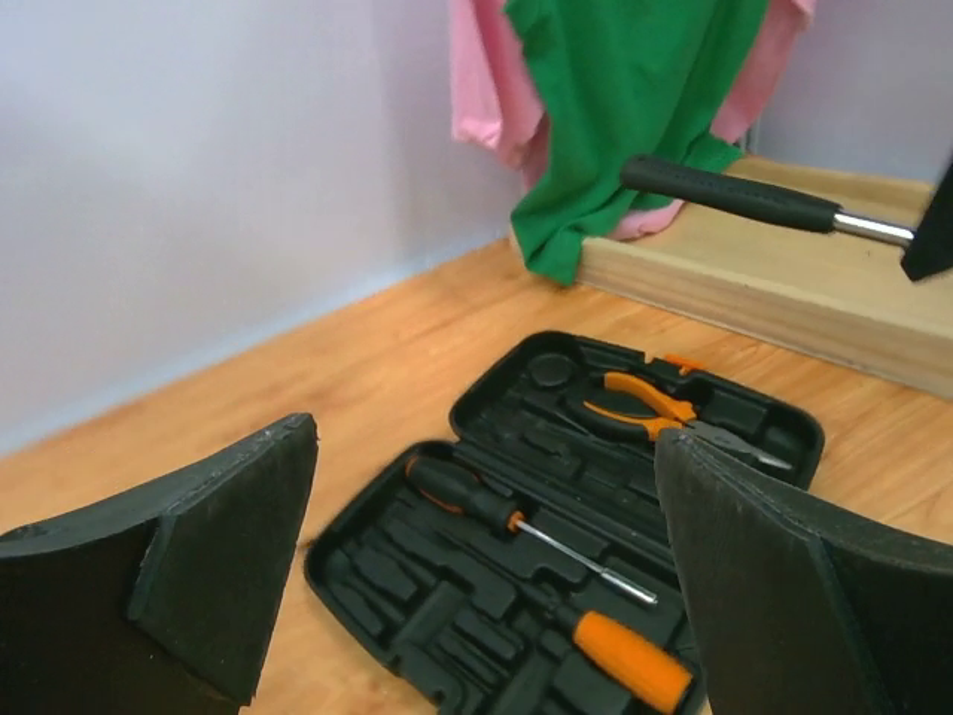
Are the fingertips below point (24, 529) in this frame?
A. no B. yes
A
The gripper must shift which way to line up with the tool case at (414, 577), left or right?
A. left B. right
A
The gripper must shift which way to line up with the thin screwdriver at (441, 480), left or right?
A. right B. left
B
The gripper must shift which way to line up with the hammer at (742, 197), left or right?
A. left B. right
B
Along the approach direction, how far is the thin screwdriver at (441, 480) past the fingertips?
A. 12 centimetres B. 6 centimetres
A
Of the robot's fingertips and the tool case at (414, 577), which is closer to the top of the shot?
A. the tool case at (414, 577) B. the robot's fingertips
B
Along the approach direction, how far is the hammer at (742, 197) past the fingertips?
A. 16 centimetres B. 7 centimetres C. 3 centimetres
A
